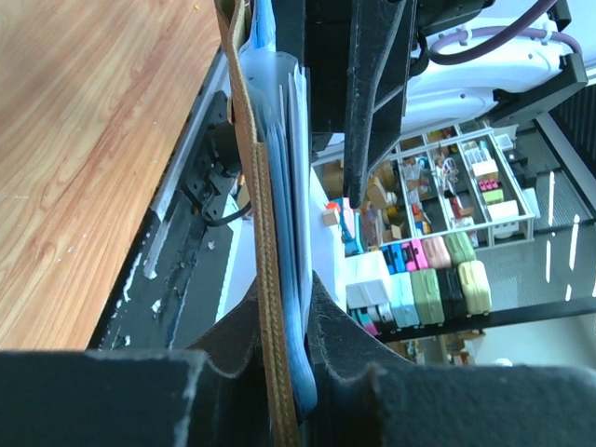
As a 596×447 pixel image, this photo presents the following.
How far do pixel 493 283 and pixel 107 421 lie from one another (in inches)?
189.07

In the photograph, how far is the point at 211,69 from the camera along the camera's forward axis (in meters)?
0.551

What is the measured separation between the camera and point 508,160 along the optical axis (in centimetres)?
473.5

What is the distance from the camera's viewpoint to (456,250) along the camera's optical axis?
13.783ft

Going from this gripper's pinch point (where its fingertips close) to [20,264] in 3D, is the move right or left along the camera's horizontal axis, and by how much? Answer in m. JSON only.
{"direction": "left", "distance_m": 0.162}

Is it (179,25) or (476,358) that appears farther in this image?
(476,358)

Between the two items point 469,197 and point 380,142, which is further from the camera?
point 469,197

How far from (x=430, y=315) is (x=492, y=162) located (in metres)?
1.998

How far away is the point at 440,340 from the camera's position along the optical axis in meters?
4.348

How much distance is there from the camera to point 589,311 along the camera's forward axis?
3853mm

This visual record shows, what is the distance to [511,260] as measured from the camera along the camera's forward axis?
436.8cm

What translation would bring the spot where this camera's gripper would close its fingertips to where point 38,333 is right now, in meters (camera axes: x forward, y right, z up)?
(0.086, -0.152, -0.047)

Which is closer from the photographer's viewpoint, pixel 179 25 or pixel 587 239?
pixel 179 25

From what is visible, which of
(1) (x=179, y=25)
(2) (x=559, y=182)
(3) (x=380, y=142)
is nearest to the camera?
(3) (x=380, y=142)

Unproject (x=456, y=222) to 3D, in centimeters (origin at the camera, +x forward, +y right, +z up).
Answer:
(447.8, 175.8, 1.6)

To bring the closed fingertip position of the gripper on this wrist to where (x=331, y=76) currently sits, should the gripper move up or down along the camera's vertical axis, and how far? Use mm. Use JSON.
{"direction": "up", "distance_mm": 87}

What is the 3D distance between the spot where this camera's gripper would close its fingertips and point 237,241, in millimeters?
352

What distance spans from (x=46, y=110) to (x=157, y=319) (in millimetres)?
180

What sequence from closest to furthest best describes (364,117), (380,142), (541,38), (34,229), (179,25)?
(364,117)
(380,142)
(34,229)
(541,38)
(179,25)

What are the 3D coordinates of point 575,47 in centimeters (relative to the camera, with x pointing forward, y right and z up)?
(38.2, 26.4, 16.8)

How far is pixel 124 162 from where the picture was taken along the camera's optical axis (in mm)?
342

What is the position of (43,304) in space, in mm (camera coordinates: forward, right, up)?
(243, -157, -50)

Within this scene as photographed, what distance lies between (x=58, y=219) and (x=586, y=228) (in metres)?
5.096

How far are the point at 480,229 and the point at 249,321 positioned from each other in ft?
15.525

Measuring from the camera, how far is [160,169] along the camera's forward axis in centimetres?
38.8

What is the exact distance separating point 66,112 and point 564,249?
4.960 metres

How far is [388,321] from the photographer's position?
4.144m
